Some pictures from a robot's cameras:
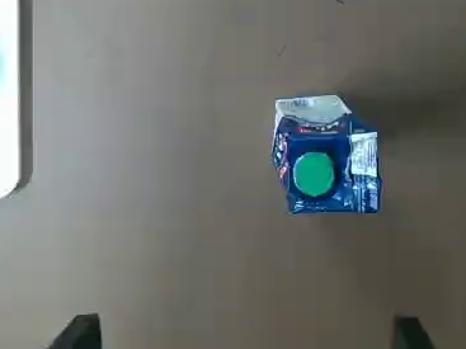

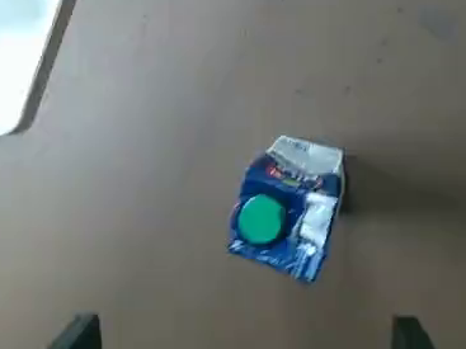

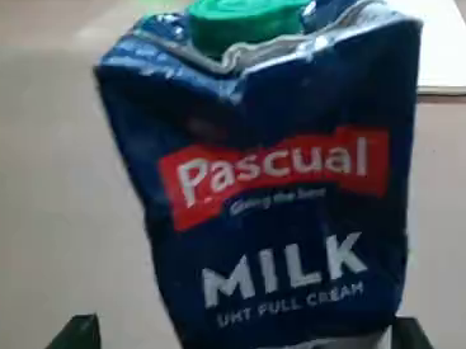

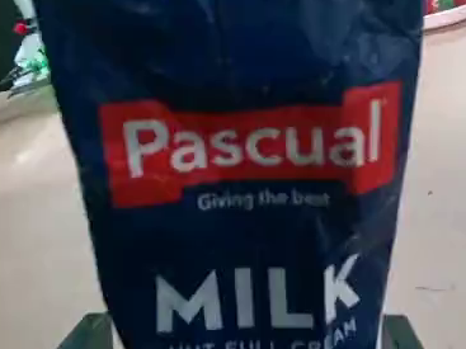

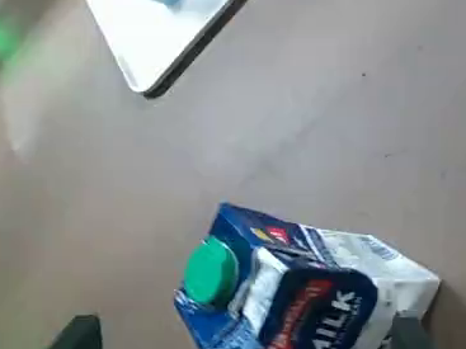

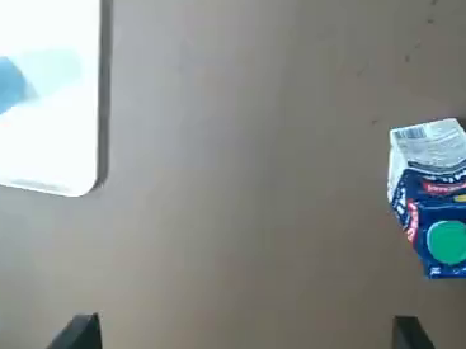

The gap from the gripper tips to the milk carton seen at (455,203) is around 25 cm.
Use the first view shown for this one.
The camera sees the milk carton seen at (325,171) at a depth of 38 cm.
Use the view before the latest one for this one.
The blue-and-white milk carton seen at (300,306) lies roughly 9 cm from the fingertips.
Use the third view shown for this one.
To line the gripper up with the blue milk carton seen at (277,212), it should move 1 cm to the right and 4 cm up.
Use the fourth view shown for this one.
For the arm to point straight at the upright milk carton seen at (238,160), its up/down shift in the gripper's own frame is 6 cm up.
